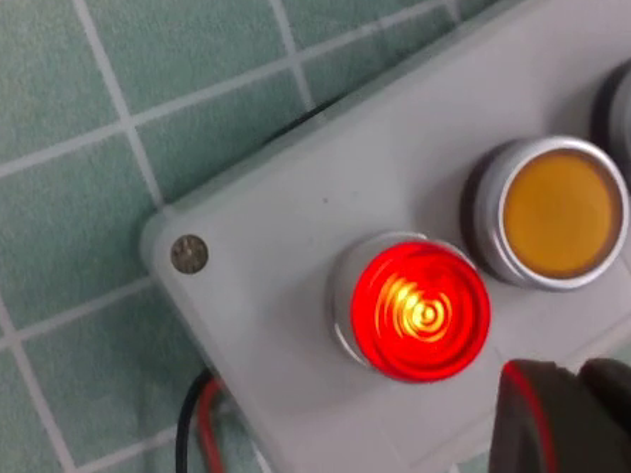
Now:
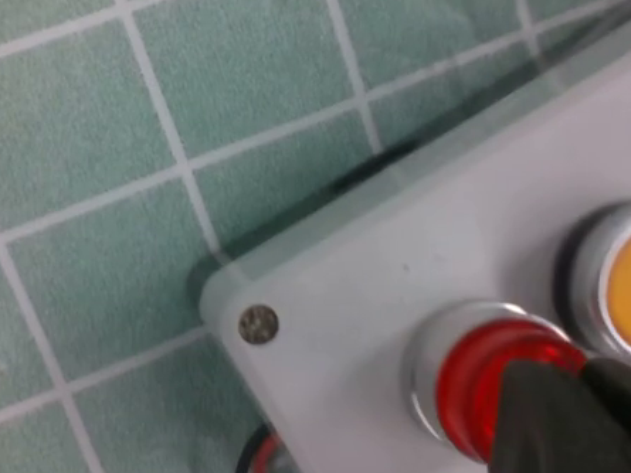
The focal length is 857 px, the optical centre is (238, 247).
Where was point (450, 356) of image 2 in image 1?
[363, 274]
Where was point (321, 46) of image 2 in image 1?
[255, 8]
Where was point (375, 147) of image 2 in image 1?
[308, 105]
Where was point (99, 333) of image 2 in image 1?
[47, 282]
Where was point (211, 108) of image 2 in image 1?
[152, 67]
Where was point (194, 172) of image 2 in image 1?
[137, 127]
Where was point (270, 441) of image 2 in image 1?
[212, 384]
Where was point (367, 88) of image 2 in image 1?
[299, 49]
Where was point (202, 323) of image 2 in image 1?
[146, 272]
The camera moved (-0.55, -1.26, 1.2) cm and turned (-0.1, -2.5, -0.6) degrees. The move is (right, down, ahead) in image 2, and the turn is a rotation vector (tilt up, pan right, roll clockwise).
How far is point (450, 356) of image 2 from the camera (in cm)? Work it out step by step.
In image 1: (363, 274)
Lens distortion: small
With the camera's turn undone = (363, 274) rotated by (0.1, 2.5, 0.6) degrees = (401, 274)
Disparity in y = 274 - 356 = -82 px
Pixels from centre = 274 - 247 = 27 px
Depth = (focal length * move down - pixels from centre * move ahead) / disparity = (857 * (-1.26) - 27 * 1.2) / (-82) = (-1079.82 - 32.4) / (-82) = -1112.22 / (-82) = 13.6 cm
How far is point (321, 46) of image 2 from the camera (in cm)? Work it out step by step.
In image 1: (255, 8)
Lens distortion: small
With the camera's turn undone = (255, 8) rotated by (0.1, 2.5, 0.6) degrees = (295, 6)
Disparity in y = 6 - 46 = -40 px
Pixels from centre = 6 - 247 = -241 px
Depth = (focal length * move down - pixels from centre * move ahead) / disparity = (857 * (-1.26) - (-241) * 1.2) / (-40) = (-1079.82 - (-289.2)) / (-40) = -790.62 / (-40) = 19.8 cm
